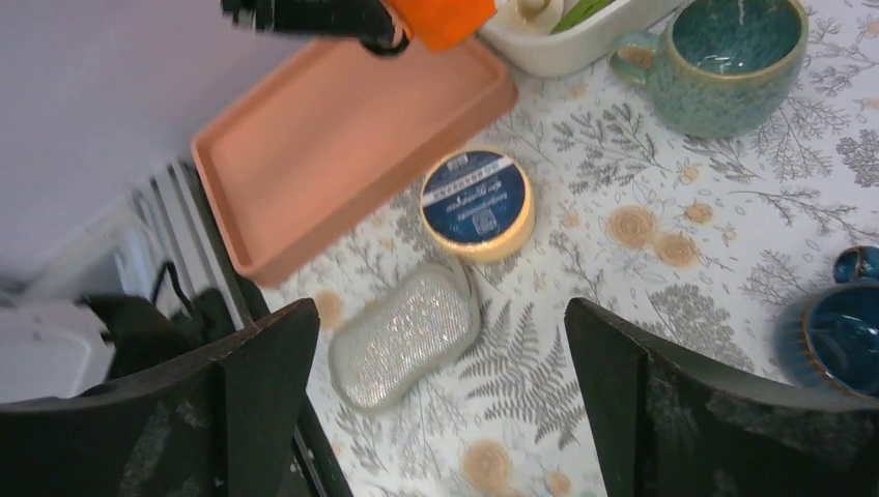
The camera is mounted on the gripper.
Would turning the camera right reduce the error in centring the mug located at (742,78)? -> yes
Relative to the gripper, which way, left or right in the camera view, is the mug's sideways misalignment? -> right
